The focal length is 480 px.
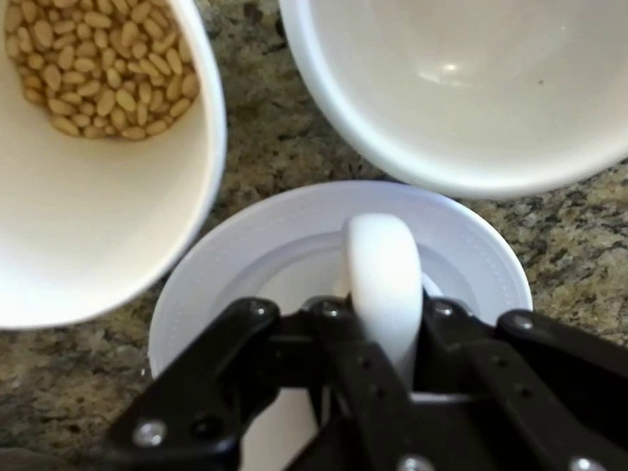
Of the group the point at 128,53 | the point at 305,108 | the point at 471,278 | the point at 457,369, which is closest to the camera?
the point at 457,369

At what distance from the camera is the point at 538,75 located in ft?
0.576

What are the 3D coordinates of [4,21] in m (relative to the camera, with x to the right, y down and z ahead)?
(-0.098, -0.068, 0.148)

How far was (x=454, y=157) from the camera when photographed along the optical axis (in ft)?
0.493

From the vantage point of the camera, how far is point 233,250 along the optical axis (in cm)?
20.2

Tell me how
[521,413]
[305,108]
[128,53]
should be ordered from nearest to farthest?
[521,413], [128,53], [305,108]

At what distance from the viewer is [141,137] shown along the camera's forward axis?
0.170 meters

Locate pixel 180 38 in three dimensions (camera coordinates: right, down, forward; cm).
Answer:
(-4.4, -6.6, 15.8)

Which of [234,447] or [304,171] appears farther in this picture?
[304,171]

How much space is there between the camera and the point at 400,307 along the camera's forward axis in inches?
5.10

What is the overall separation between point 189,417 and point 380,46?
0.135m

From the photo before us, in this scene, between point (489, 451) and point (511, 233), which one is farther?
point (511, 233)

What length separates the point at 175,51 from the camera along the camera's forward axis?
15.9 cm

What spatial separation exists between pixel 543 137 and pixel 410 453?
12.3cm

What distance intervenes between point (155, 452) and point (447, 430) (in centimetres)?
5.1

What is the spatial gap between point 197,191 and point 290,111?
0.108m

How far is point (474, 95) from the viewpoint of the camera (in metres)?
0.176

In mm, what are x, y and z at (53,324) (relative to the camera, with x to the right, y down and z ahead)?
(-54, 18, 97)

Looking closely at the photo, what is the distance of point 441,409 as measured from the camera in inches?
3.66

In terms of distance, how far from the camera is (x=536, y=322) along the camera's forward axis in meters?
0.123

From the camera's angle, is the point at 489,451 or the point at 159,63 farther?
the point at 159,63

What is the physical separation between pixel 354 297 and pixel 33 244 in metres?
0.084

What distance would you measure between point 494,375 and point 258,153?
13.1 centimetres
